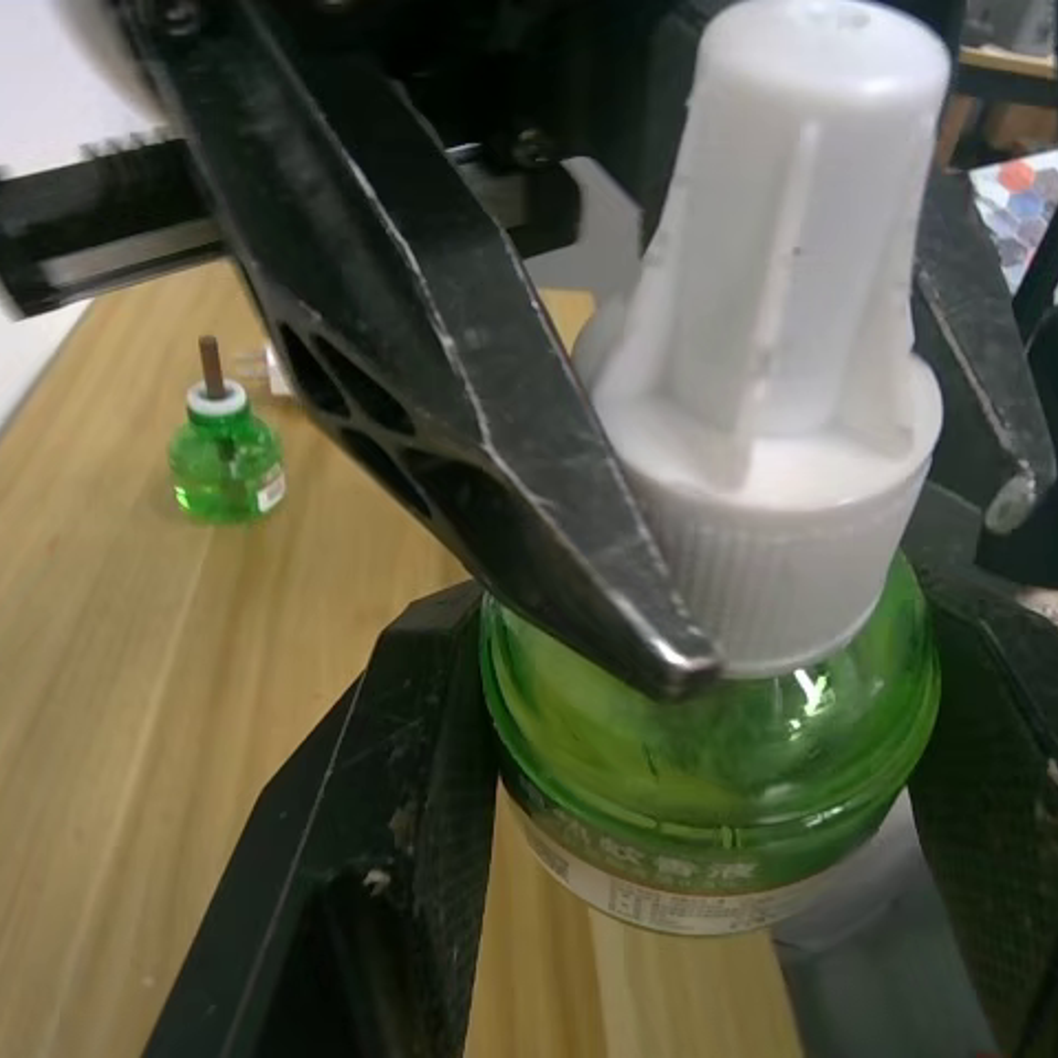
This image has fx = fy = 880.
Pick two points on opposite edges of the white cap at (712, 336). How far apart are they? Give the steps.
Actual size ~ 2.2 cm
Endpoints: (587, 333), (911, 341)
Apparent size = sqrt((911 - 587)**2 + (341 - 333)**2) = 324 px
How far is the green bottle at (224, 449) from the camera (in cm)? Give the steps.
Actual size ~ 7.5 cm
Endpoints: (210, 337), (233, 521)
Apparent size = sqrt((233 - 210)**2 + (521 - 337)**2) = 185 px
Distance = focal length * actual size / apparent size = 880 * 7.5 / 185 = 35.7 cm
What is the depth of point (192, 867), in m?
0.249
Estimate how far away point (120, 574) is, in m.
0.327
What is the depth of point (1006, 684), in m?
0.067
